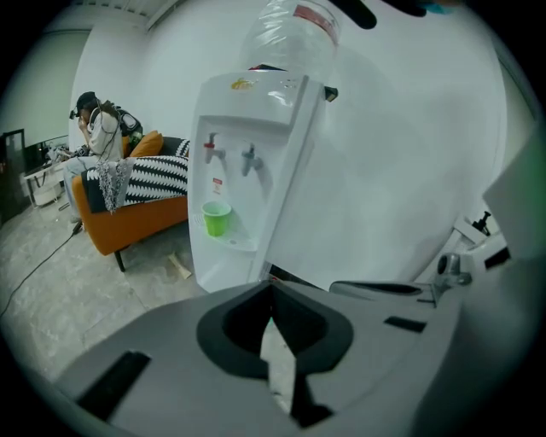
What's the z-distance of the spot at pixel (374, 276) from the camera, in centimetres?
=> about 52.6 cm
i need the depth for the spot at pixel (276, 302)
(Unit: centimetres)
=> about 9.1 cm
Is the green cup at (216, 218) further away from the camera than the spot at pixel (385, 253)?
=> no
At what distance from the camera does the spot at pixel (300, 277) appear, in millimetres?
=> about 706 mm
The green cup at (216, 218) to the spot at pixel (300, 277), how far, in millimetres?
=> about 621 mm
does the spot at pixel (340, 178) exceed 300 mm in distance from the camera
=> yes
